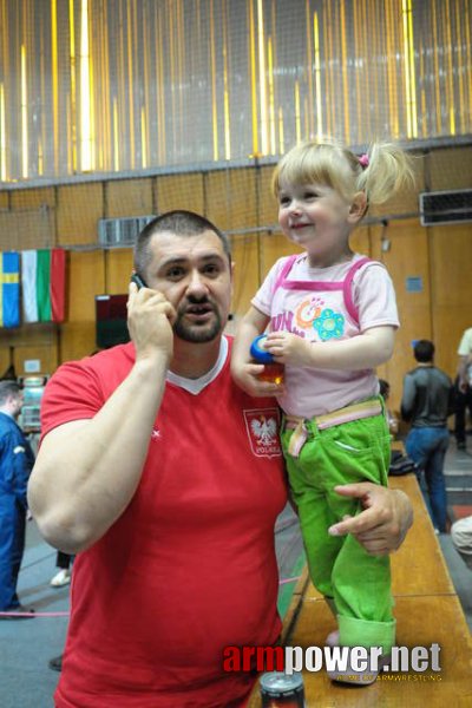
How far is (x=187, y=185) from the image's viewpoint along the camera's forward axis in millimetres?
11695

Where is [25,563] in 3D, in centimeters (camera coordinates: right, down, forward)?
(-200, 199, 609)

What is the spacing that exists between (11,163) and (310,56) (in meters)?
5.80

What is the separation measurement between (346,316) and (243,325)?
319mm

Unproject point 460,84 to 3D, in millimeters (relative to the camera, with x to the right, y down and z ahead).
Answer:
(3525, -4228, 10055)

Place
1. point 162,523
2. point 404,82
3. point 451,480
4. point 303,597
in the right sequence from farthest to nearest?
1. point 404,82
2. point 451,480
3. point 303,597
4. point 162,523

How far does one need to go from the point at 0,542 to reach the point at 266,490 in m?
4.01

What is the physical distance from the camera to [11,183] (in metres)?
12.2

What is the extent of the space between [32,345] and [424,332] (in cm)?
712

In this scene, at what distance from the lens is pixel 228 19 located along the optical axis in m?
10.4

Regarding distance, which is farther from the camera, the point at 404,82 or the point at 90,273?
the point at 90,273

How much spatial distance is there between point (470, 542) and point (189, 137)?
31.2 ft

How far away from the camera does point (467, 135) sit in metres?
10.5

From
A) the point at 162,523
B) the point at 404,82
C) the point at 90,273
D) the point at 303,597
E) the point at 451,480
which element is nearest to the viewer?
the point at 162,523

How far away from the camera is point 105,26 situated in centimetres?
1085

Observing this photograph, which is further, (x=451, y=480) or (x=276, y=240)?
(x=276, y=240)

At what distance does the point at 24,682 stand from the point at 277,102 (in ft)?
30.7

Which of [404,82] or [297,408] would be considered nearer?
[297,408]

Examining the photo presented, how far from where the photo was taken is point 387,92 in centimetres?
1016

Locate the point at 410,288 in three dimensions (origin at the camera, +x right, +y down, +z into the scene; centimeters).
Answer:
(295, -111, 1088)

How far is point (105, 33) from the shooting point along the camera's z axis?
10.9 m

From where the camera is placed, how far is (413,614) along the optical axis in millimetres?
1824

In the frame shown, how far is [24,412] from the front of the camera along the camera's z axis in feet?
34.6
